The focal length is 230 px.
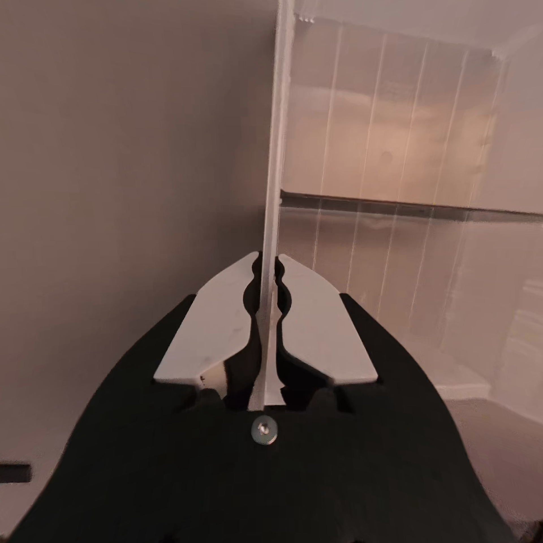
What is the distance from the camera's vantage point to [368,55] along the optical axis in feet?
0.565

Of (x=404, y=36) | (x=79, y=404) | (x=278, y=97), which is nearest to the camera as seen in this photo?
(x=278, y=97)

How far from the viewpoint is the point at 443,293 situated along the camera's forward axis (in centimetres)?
22.3

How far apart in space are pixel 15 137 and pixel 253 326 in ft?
0.722

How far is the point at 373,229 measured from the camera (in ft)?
0.661

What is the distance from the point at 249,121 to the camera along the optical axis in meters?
0.173

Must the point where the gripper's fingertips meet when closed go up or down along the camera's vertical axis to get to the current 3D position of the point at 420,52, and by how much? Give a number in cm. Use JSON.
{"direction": "up", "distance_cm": 15.9}

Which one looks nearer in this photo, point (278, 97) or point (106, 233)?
point (278, 97)

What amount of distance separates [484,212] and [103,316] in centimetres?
35.1

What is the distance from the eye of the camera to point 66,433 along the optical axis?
212 millimetres

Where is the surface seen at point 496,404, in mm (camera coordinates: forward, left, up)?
(261, -258, -153)

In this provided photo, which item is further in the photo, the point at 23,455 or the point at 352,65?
the point at 23,455

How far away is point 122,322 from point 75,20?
0.212 m

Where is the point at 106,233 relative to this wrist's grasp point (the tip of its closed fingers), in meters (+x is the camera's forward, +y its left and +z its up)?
(0.035, 0.129, 0.021)

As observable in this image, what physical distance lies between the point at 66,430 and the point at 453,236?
40.1cm

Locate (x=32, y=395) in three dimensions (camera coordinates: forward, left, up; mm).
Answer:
(200, 210, -109)

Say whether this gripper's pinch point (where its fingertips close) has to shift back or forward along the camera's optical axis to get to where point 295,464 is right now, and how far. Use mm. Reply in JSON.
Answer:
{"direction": "back", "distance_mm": 99}

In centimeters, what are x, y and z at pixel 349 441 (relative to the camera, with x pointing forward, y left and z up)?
(4.8, -1.6, -3.6)

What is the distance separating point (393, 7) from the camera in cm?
16.7

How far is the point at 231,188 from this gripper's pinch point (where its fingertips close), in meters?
0.075

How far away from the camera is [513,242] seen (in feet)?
0.720

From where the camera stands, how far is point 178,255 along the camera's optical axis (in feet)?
0.617

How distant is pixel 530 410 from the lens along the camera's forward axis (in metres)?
0.269

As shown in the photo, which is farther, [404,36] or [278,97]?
[404,36]

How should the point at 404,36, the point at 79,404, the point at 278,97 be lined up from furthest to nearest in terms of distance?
1. the point at 79,404
2. the point at 404,36
3. the point at 278,97

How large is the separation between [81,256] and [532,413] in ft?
1.647

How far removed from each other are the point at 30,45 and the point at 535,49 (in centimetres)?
37.3
